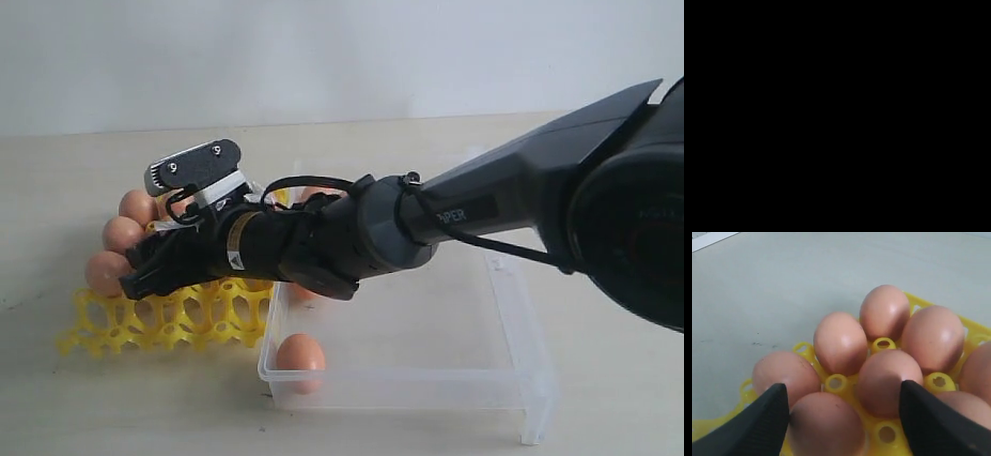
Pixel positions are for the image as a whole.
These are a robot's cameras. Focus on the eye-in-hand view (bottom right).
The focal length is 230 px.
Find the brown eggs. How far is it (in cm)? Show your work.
Location: (839, 342)
Edge pixels: (813, 343), (866, 343)
Size in pixels = 866 - 813 = 53 px
Physical size ~ 4.1 cm
Distance from the camera = focal length * physical size / size in pixels = 230 * 4.1 / 53 = 17.8 cm
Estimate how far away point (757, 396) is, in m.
0.166
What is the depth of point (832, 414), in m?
0.121
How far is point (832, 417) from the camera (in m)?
0.120
